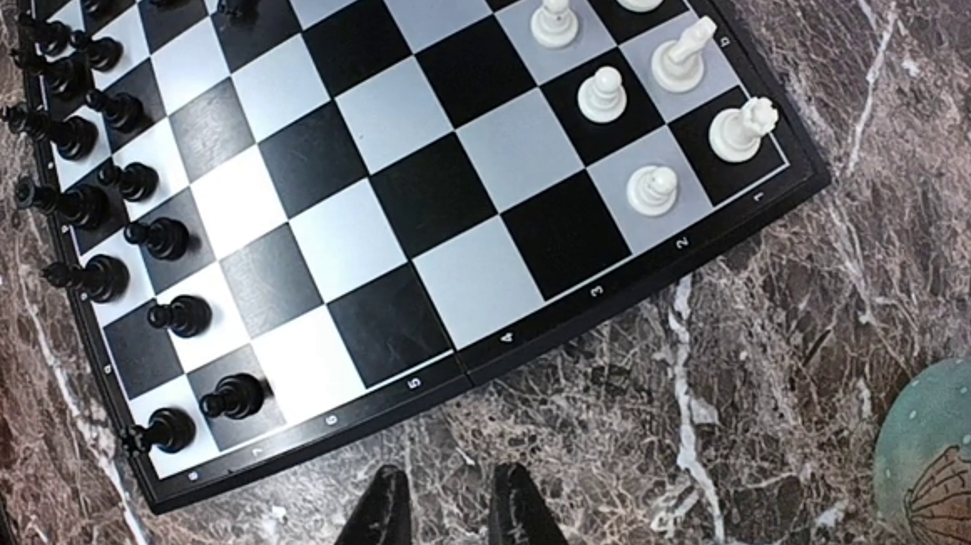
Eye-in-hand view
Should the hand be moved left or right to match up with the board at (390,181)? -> Pretty sure it's left.
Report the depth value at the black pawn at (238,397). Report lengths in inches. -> I'd estimate 7 inches.
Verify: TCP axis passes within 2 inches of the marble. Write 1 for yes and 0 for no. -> 0
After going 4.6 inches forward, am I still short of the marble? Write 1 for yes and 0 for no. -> 0
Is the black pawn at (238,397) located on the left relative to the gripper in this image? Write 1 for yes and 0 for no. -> 1
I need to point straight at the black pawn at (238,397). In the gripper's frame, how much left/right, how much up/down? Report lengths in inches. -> It's 3 inches to the left and 2 inches down.
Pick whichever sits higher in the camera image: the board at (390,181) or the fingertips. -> In the camera image, the board at (390,181) appears higher than the fingertips.
